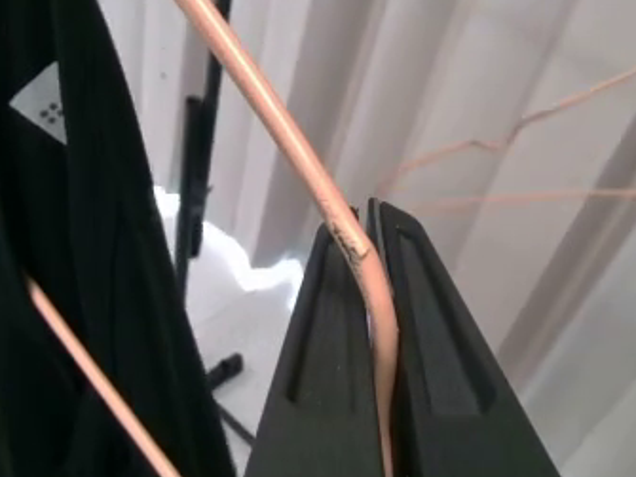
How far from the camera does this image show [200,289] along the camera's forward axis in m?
1.563

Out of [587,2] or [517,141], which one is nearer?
[587,2]

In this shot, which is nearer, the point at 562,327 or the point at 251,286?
the point at 562,327

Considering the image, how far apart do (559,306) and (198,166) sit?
2.263 feet

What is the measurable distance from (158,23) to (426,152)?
32.14 inches

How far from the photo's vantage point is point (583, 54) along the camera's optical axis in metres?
0.925

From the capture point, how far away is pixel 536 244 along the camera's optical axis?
1.092 m

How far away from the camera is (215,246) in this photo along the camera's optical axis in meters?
1.683

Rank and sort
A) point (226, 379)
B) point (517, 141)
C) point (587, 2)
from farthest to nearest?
point (226, 379), point (517, 141), point (587, 2)

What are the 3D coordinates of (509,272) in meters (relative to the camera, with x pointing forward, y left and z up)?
(1.149, -0.358, -0.064)

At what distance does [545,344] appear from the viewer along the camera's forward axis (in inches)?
45.76

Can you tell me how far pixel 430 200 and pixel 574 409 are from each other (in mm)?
485

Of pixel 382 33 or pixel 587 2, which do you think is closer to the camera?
pixel 587 2

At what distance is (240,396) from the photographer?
1.367 m

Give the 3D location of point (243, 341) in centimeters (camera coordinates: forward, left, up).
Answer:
(147.8, 17.8, -24.7)

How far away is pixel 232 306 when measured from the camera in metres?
1.545

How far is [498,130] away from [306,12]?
456 mm

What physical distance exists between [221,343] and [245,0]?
78.2 centimetres

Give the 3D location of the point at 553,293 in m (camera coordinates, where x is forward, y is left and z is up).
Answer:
(1.110, -0.425, -0.100)

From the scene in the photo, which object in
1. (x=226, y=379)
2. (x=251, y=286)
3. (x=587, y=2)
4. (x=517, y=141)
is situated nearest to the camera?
(x=587, y=2)

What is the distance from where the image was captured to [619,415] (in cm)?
111.2

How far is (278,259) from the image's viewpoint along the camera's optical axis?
159.0 cm

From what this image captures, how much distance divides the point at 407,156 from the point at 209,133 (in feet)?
1.579
